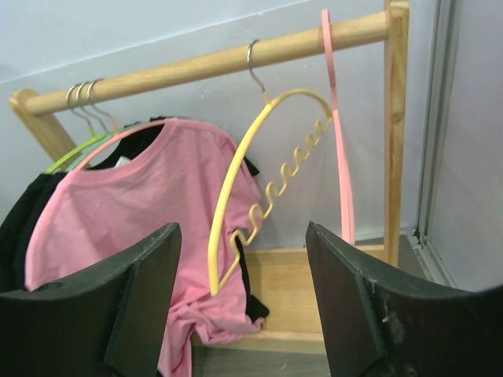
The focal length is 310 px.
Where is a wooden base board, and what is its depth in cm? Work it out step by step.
Position in the image: (280, 272)
Endpoints: (268, 250), (268, 350)
Size in pixels = 350 - 250 = 100 px
Real size ≈ 24.1 cm
Depth = focal length × real size / size in pixels = 310 × 24.1 / 100 = 74.7 cm
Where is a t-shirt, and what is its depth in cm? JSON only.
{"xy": [100, 211], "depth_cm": 44.5}
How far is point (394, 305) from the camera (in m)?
0.06
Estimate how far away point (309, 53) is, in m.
0.35
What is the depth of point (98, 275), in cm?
8.3
